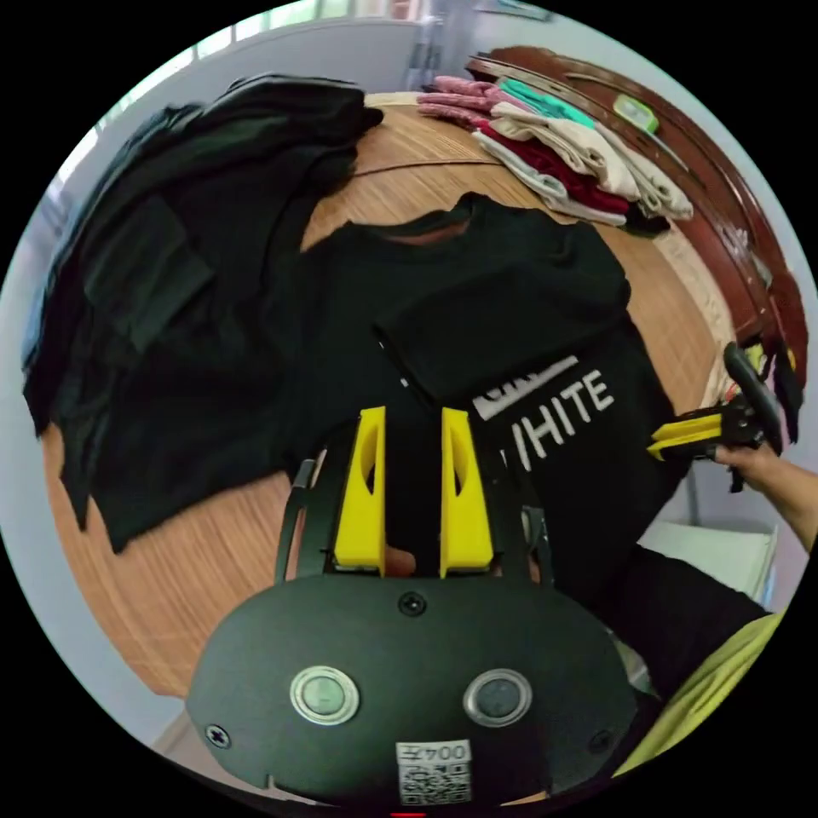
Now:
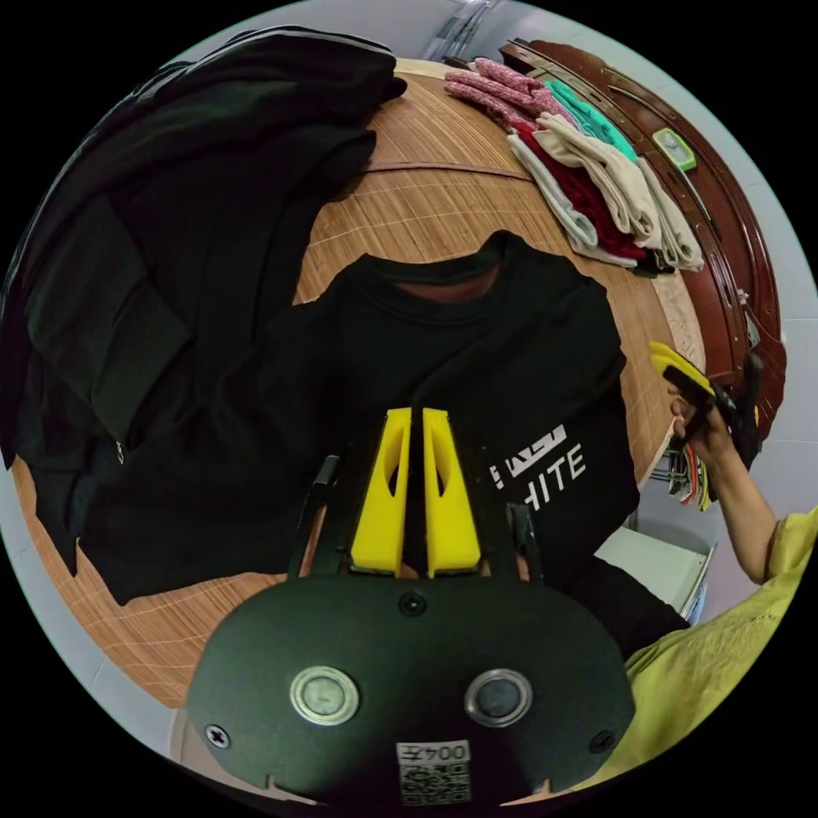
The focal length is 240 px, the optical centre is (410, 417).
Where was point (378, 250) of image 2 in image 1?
[362, 220]
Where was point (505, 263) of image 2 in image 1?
[474, 215]
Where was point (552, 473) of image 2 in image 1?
[569, 399]
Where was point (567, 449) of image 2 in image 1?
[582, 374]
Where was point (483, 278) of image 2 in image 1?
[455, 227]
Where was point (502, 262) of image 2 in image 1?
[471, 215]
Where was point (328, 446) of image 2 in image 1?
[310, 351]
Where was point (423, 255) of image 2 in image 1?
[400, 220]
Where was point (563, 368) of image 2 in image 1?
[552, 289]
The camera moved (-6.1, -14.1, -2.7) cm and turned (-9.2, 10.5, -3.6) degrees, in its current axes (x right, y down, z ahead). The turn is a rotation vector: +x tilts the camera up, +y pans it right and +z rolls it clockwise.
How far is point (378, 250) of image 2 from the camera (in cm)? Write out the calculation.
Same point in image 1: (362, 220)
Lens distortion: too large to triangulate
Estimated depth ≈ 25.0 cm
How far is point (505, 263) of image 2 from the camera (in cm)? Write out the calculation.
Same point in image 1: (474, 215)
Lens distortion: too large to triangulate
Estimated depth ≈ 28.5 cm
